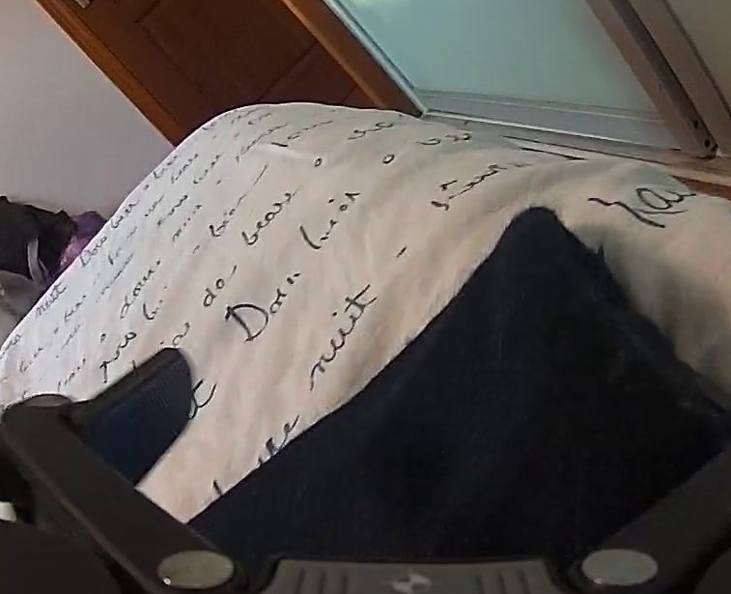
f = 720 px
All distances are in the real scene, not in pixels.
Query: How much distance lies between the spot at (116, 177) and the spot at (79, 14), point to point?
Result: ~0.56 m
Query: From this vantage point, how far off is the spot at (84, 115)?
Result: I'd estimate 2.25 m.
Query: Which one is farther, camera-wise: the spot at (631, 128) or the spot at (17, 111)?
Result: That's the spot at (17, 111).
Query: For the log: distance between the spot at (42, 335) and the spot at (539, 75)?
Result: Around 0.73 m, point to point.
